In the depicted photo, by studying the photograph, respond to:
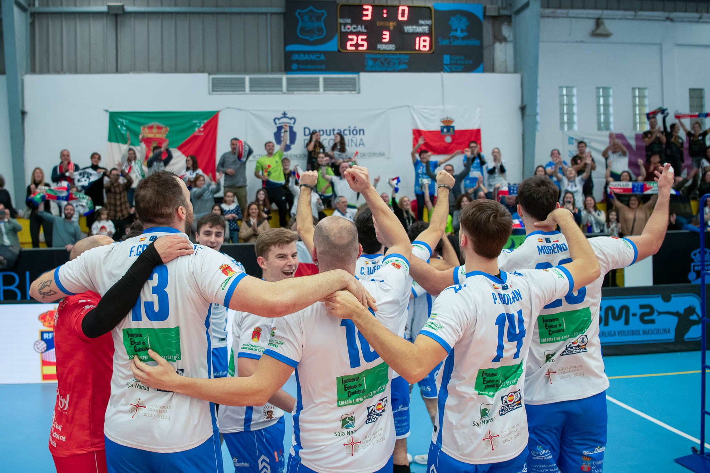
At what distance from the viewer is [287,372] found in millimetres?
2299

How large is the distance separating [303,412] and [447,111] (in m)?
13.9

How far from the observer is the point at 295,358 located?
7.52 ft

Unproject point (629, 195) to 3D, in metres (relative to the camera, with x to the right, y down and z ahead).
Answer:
(7.23, -1.08, 13.92)

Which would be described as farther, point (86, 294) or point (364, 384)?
point (86, 294)

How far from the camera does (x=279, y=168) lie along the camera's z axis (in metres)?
13.5

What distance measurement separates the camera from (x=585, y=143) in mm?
15070

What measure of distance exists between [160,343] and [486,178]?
1299 centimetres

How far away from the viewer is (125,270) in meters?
2.53

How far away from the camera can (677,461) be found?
497cm

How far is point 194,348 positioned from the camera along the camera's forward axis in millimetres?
2490

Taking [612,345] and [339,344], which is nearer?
[339,344]

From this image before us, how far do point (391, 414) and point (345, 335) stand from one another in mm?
557

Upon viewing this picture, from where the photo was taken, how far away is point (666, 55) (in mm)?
17062

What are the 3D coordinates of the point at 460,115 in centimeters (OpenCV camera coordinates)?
(305, -351, 1532)

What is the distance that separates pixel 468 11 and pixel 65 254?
12.4 metres

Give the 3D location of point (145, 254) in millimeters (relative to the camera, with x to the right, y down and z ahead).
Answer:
(-946, 83, 2383)

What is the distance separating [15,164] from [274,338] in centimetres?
1449

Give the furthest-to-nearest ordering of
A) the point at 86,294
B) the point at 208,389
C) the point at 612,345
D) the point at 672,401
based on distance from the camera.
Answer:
1. the point at 612,345
2. the point at 672,401
3. the point at 86,294
4. the point at 208,389

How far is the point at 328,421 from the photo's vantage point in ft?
7.78

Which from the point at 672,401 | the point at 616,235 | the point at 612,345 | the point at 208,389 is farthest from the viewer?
the point at 616,235

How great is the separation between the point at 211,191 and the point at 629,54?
13691mm

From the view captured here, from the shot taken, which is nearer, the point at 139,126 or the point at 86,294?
the point at 86,294
